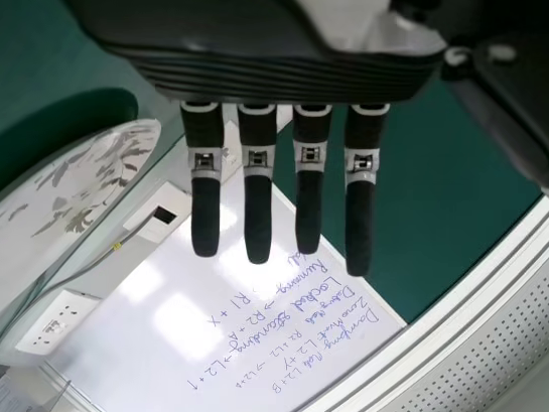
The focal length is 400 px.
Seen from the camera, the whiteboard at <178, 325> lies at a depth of 71.4 cm.
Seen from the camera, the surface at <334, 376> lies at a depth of 74.2 cm.
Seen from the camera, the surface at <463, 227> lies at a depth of 66.2 cm.
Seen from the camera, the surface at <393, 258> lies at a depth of 67.8 cm.
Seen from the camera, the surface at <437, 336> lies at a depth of 70.5 cm.
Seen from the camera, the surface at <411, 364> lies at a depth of 72.0 cm.
